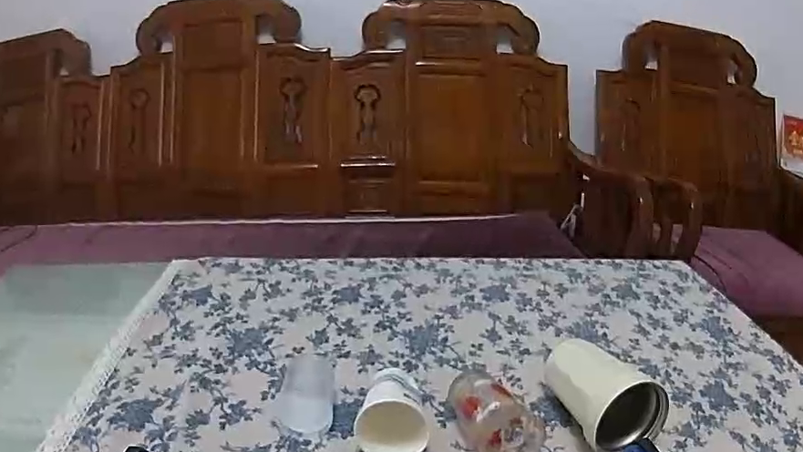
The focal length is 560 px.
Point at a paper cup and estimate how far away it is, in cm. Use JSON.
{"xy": [393, 429], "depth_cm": 51.8}
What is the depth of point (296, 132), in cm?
157.9
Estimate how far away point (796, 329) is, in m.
1.12
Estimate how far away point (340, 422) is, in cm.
58.1
